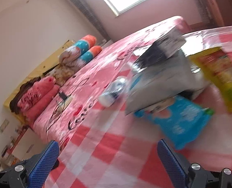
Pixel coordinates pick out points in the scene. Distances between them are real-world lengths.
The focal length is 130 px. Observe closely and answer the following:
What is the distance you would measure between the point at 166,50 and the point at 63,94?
39.51 inches

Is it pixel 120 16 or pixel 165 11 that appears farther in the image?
pixel 120 16

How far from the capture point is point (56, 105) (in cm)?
124.7

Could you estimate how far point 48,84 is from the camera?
61.66 inches

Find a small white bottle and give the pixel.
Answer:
[110, 95]

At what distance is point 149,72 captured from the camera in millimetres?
205

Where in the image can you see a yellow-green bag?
(224, 77)

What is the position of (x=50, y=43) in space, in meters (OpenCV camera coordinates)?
(-1.314, -1.062, 2.219)

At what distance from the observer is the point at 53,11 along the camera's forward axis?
226.8 centimetres

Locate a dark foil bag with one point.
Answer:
(162, 52)

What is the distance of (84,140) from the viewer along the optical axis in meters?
0.272

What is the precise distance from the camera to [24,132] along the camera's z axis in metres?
1.401

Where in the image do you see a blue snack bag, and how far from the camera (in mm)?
[180, 122], 137 mm

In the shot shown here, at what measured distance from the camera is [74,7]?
262.6 centimetres

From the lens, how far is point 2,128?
1.398 m

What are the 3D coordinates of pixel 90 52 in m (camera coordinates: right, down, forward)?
(-0.412, -0.707, 2.047)

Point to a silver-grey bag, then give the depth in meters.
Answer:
[162, 85], 0.170 meters

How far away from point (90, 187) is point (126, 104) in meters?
0.155

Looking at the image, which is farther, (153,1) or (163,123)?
(153,1)

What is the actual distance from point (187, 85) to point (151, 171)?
0.118 meters

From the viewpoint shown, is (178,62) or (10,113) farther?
(10,113)

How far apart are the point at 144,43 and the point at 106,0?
2.281 metres
